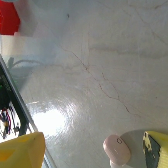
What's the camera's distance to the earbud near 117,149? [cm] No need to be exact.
The camera is 11 centimeters from the earbud near 117,149.
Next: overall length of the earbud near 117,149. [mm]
Looks like 23 millimeters.
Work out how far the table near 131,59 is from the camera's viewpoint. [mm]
Approximately 100 millimeters.
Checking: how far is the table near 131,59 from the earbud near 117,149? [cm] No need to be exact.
Approximately 7 centimeters.
